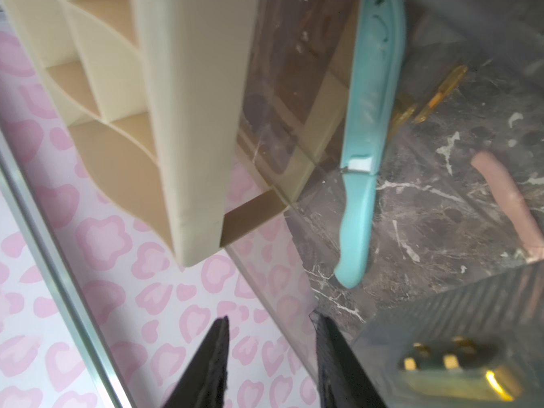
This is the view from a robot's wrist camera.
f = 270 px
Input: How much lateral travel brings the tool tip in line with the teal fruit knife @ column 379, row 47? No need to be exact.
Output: 4 cm to the right
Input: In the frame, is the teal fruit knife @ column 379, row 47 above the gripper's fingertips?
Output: yes
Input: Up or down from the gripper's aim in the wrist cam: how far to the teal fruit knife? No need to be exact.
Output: 8 cm up
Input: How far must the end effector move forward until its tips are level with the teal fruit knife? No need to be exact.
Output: 6 cm
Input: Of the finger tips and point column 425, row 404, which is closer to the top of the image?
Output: the finger tips
